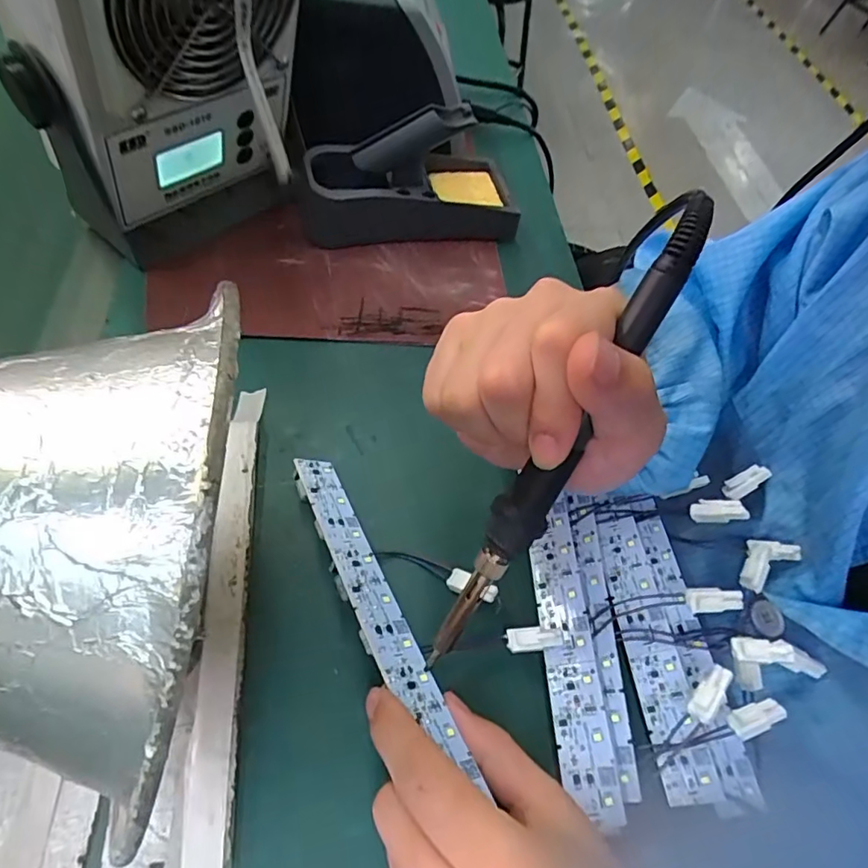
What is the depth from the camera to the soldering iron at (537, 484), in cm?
20.6
